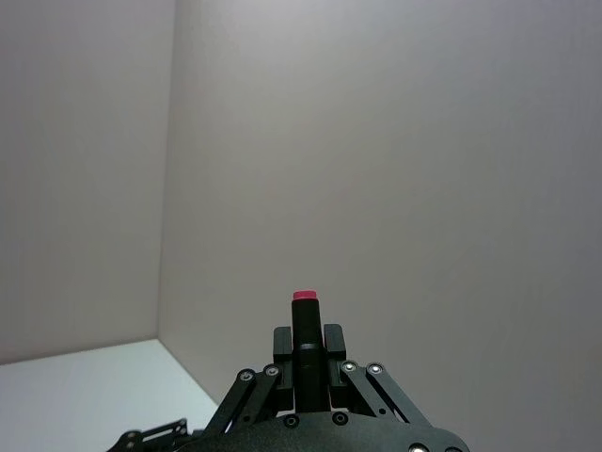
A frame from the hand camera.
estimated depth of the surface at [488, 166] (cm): 30
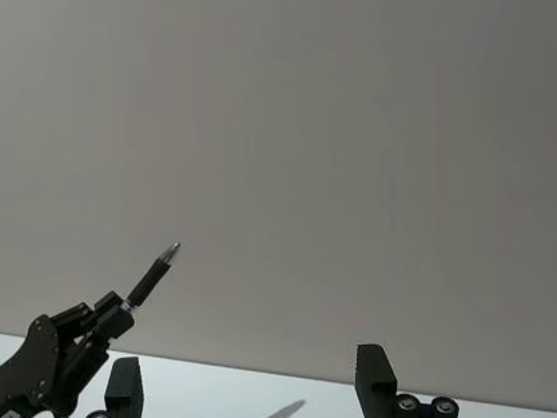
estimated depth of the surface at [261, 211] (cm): 44
